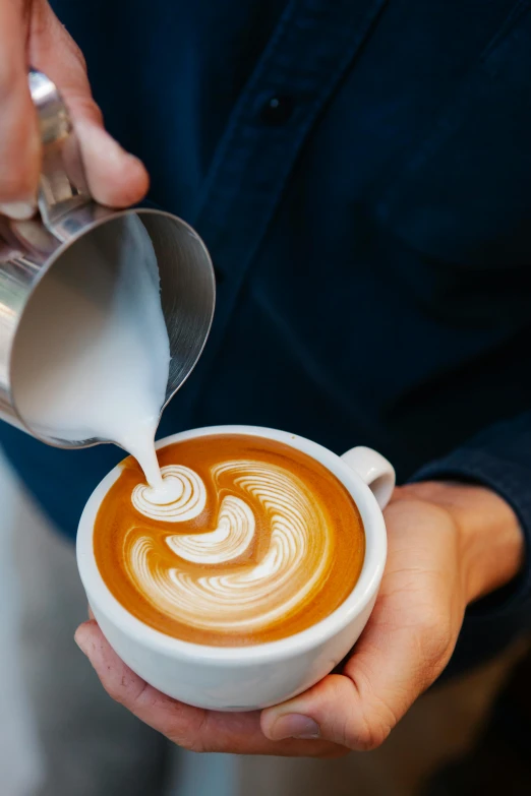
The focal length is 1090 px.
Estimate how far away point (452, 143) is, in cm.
44.3
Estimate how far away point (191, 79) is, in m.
0.448
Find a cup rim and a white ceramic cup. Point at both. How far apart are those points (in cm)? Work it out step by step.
Cup rim: at (266, 648), depth ≈ 35.3 cm
White ceramic cup: at (254, 661), depth ≈ 35.0 cm
Difference in the image plane ≈ 0.5 cm
Depth difference = 35.3 − 35.0 = 0.3 cm
Total distance = √(difference in the image plane² + depth difference²) = √(0.5² + 0.3²) = 0.6 cm
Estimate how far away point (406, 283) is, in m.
0.486
